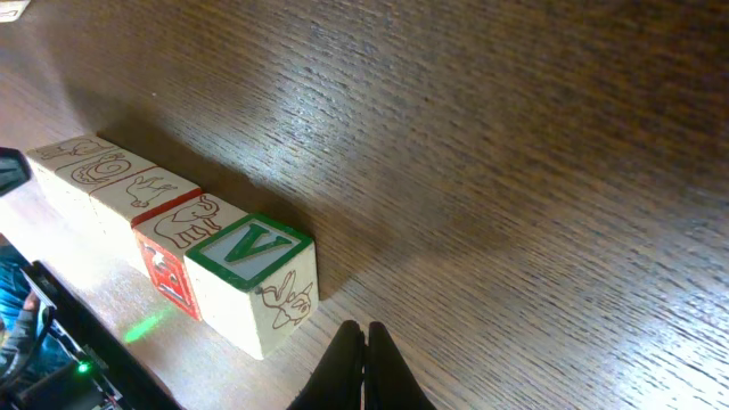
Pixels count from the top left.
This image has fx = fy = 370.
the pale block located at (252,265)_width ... 4 centimeters
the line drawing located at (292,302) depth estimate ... 12 centimeters
